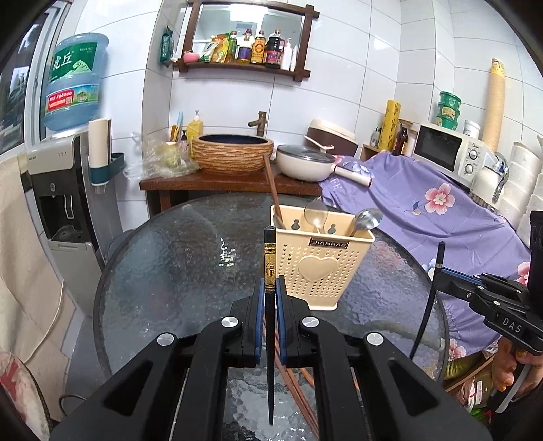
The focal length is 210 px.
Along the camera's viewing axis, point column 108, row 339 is 21.0 cm out.
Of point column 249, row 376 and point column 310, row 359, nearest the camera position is point column 310, row 359.
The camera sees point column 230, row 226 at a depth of 53.6 cm.
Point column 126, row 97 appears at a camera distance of 56.9 cm.
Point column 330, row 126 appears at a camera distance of 100.0 cm.
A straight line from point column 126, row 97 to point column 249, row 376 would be 98.6 cm long.
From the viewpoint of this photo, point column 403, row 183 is 91.3 cm away.
